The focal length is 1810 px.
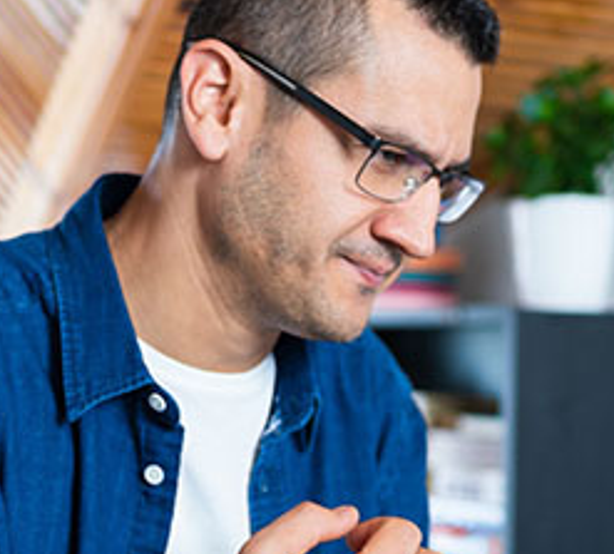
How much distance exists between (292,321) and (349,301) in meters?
0.05

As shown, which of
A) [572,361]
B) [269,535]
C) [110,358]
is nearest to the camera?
[269,535]

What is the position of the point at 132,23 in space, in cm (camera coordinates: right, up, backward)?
(-28, 41, -305)

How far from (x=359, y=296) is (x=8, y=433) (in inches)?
12.2

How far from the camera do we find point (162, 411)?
1.50 metres

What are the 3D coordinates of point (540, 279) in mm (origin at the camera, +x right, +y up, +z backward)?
(421, -3, -3246)

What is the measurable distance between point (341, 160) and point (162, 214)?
0.18m

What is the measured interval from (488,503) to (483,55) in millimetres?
1940

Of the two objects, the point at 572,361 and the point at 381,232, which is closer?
the point at 381,232

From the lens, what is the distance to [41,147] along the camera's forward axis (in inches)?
143

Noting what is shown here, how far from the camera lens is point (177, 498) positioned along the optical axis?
5.02 feet

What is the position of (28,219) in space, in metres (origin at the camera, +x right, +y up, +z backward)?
(-0.59, 0.12, -3.91)

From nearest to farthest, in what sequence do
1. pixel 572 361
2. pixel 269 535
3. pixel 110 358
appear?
1. pixel 269 535
2. pixel 110 358
3. pixel 572 361

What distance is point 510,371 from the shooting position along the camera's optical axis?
3169mm

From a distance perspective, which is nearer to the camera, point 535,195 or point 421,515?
point 421,515

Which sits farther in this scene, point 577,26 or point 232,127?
point 577,26

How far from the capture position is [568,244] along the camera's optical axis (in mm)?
3225

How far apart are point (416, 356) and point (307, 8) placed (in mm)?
2552

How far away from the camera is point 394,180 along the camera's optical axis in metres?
1.51

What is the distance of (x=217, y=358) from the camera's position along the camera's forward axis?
62.6 inches

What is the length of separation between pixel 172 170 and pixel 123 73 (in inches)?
64.6

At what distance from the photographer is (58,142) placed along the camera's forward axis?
138 inches

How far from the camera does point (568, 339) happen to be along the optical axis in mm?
3221
